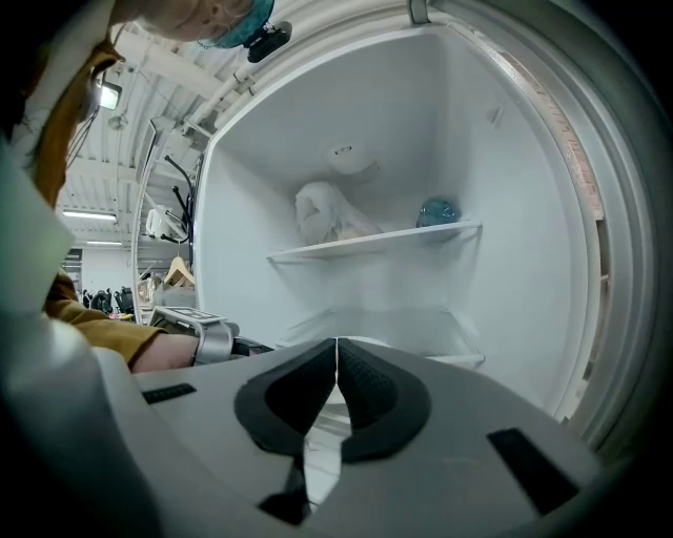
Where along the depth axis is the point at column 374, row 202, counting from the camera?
Roughly 47.7 cm from the viewpoint.
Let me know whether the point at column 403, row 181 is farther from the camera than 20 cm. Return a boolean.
true
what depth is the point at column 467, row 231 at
Roughly 22.4 cm.
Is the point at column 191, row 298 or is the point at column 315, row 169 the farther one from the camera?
The point at column 191, row 298 is deeper.
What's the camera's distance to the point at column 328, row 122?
22.1 cm from the camera.
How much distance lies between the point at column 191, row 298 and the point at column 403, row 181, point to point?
Around 77.6 cm.
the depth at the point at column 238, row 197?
About 27.9 cm from the camera.
